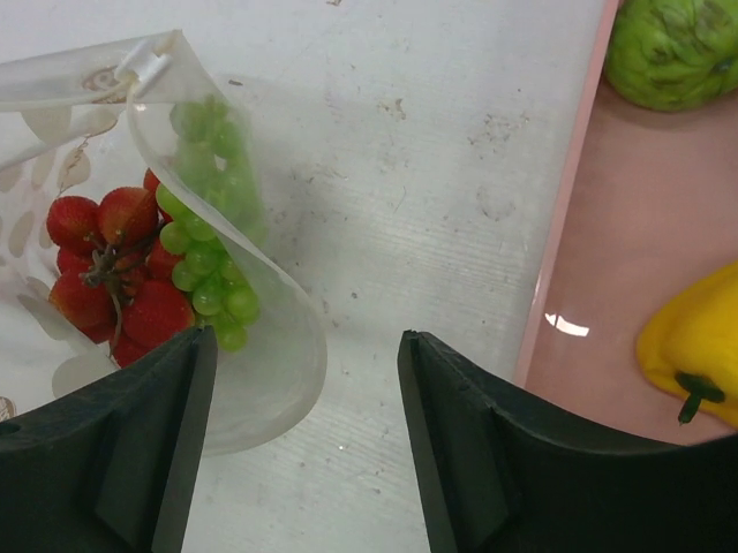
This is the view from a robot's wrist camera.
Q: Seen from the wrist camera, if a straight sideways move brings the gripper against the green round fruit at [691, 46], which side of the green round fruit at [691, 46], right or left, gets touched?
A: left
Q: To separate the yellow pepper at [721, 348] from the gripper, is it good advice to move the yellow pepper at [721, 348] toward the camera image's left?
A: no
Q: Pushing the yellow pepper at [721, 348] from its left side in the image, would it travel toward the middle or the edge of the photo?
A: the edge
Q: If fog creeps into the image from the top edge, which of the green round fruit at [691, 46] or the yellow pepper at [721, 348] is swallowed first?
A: the green round fruit
